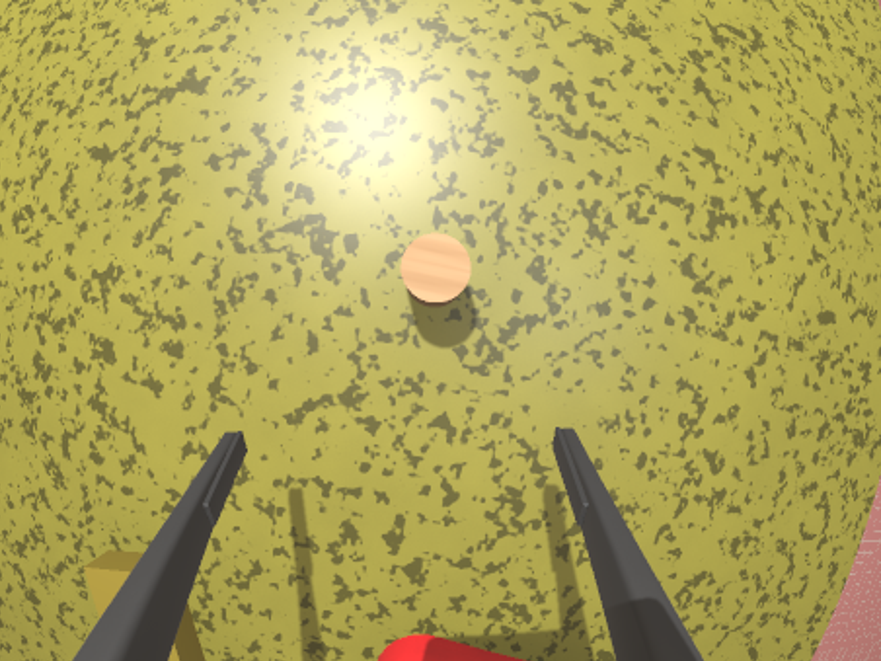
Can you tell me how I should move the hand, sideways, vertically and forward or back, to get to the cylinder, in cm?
1.3 centimetres to the right, then 4.2 centimetres up, then 5.0 centimetres forward.
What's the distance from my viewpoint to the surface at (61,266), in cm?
22.3 centimetres.
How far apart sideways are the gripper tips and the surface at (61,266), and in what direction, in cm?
18.8 centimetres to the left.
